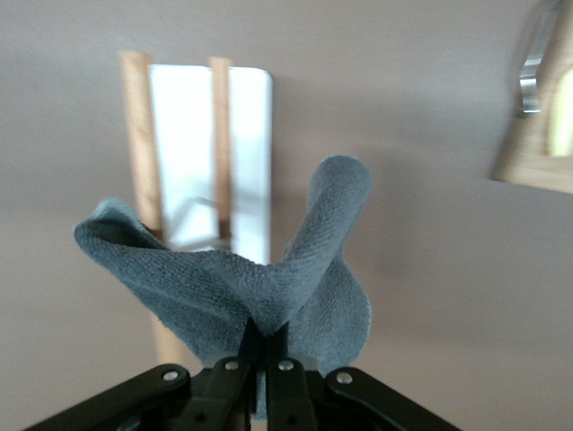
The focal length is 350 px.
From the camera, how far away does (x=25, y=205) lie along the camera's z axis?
0.345 m

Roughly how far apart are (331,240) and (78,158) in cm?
28.5

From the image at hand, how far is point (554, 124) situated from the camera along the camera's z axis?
0.318 meters

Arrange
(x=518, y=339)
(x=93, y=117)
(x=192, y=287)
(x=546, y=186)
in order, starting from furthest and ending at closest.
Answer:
1. (x=518, y=339)
2. (x=546, y=186)
3. (x=93, y=117)
4. (x=192, y=287)

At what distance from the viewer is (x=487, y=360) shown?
16.83 inches

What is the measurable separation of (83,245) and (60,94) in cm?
22.0

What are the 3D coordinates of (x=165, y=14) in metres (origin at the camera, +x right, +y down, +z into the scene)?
(-0.101, -0.168, 0.293)

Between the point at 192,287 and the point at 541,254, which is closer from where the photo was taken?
the point at 192,287

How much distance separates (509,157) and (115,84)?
0.373 m

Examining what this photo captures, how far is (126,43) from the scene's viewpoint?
300 millimetres

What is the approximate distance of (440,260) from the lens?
37.9cm

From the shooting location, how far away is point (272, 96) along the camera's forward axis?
31.7 cm

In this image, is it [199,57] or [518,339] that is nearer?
[199,57]

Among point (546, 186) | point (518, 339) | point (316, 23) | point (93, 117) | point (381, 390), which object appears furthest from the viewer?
point (518, 339)

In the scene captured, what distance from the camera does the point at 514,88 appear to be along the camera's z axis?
1.053ft

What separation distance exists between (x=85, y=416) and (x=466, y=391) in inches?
19.11

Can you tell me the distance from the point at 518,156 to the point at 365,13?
7.69 inches

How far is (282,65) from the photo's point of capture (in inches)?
12.18

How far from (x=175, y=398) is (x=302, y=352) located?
0.078 meters

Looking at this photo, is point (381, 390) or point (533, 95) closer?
point (381, 390)

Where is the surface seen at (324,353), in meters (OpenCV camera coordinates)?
(0.019, 0.070, 0.176)

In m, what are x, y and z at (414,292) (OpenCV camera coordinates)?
(0.144, 0.087, 0.392)

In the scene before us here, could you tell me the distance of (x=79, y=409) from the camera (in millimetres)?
94
